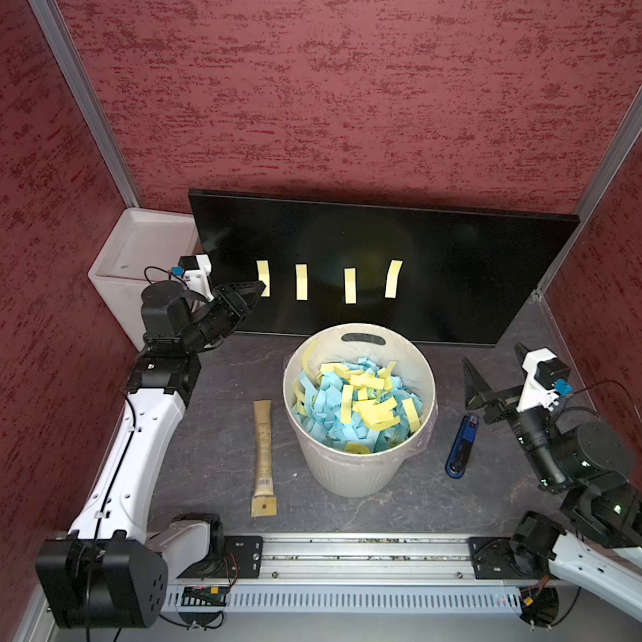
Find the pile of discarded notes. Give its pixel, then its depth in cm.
(359, 405), 70.1 cm
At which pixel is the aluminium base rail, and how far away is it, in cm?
(288, 558), 76.1 cm
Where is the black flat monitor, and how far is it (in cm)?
(449, 276), 115.7 cm
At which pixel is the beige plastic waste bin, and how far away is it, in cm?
(344, 473), 68.7 cm
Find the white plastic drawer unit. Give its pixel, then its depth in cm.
(140, 251), 96.6 cm
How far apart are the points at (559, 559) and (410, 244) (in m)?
0.660
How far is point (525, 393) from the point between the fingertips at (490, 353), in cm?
11.1
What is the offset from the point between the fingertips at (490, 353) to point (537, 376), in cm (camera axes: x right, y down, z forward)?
1.5, 2.0, -11.9
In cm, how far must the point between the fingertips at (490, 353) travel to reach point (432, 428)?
15.7
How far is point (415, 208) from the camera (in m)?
0.602
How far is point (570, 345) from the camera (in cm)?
113.7
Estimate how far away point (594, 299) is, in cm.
102.4
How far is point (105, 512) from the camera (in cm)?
40.5
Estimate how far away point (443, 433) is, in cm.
92.3
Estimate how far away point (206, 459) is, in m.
0.882
